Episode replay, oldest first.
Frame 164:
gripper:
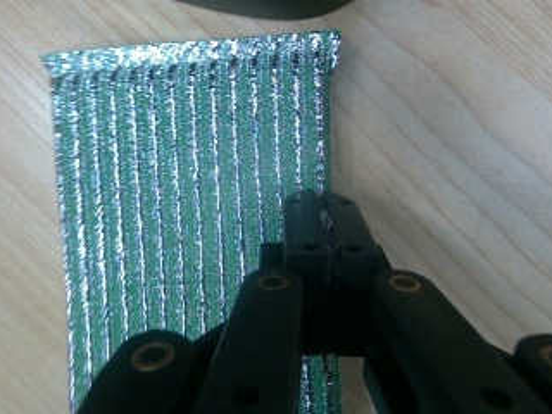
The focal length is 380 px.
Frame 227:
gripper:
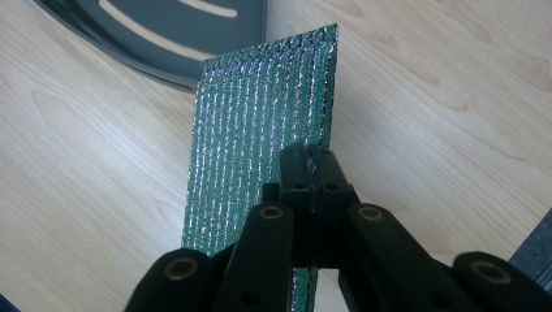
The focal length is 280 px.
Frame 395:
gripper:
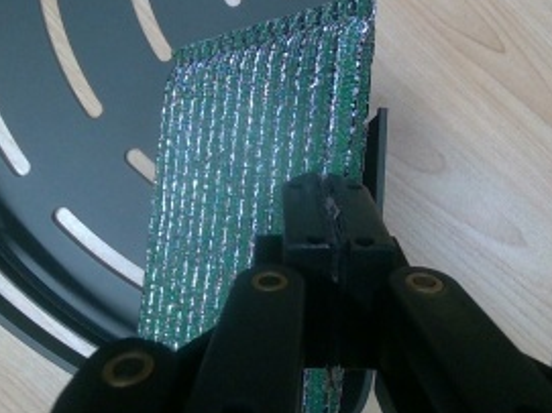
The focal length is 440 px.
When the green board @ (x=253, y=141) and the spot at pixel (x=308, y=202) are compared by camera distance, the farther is the green board @ (x=253, y=141).
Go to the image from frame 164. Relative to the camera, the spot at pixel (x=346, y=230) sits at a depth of 0.08 meters.
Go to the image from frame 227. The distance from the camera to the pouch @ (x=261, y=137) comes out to 0.14 meters.
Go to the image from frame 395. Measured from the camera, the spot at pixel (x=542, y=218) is 0.21 meters away.
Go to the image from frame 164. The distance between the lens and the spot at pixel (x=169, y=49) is 0.10 meters.
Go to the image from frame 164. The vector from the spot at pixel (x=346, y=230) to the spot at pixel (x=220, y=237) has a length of 0.04 meters.
